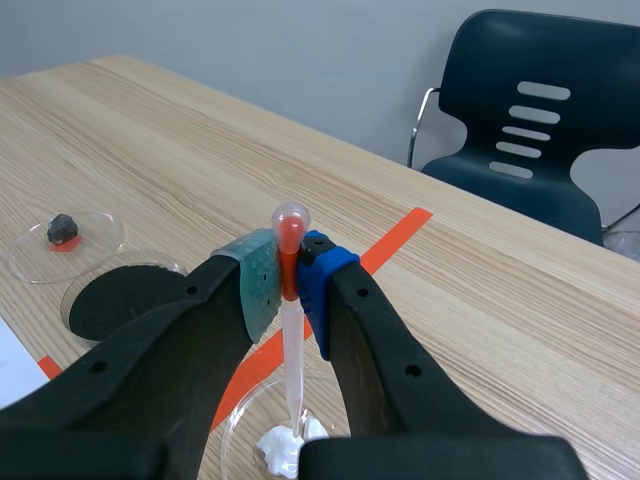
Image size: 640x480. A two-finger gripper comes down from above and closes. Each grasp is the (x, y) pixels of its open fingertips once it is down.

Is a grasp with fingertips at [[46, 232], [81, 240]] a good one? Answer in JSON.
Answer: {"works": true}

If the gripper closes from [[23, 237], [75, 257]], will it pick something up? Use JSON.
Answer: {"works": false, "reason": "slips"}

